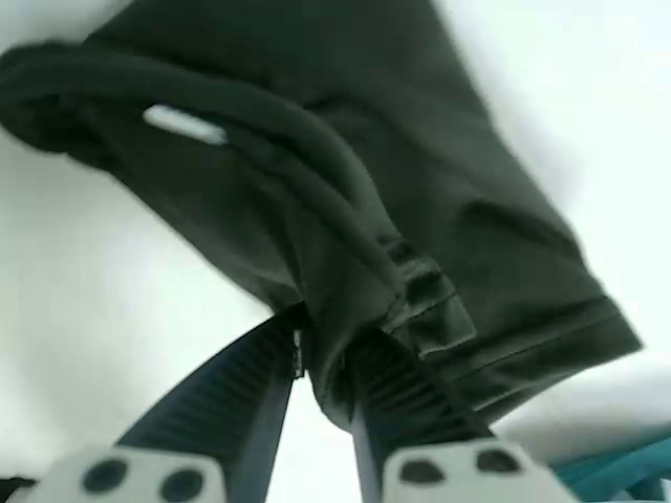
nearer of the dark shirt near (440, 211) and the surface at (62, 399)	The dark shirt near (440, 211).
